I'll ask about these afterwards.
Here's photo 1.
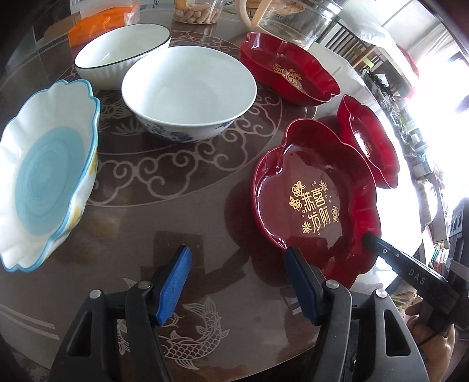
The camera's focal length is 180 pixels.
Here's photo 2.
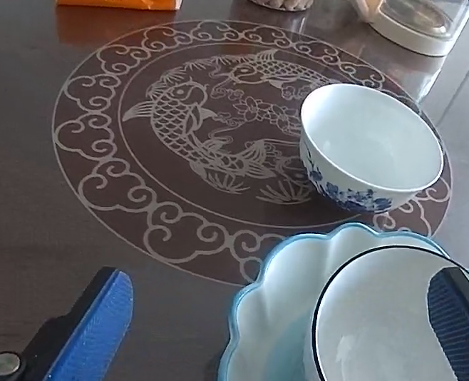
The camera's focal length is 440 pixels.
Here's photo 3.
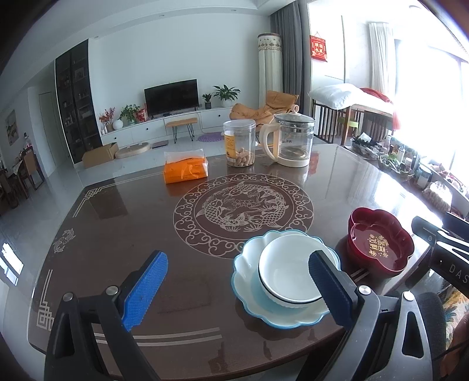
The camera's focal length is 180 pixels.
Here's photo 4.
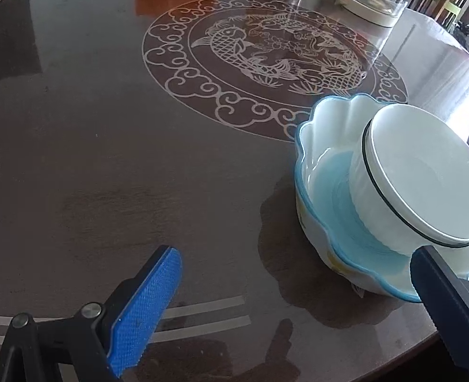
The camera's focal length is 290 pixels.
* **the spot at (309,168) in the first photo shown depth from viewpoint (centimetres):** 18.3
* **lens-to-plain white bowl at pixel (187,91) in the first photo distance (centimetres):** 14.9
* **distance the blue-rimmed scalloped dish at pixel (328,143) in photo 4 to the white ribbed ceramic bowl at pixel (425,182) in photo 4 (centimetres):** 8.6
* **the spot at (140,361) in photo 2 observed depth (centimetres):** 22.9
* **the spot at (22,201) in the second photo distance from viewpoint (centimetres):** 27.9
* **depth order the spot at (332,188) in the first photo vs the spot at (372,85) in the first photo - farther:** spot at (372,85) in the first photo
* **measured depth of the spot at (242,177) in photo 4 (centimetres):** 22.6
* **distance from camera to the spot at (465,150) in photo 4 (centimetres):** 17.7
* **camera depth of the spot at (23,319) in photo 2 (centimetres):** 22.8
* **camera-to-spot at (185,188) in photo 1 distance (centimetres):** 15.3
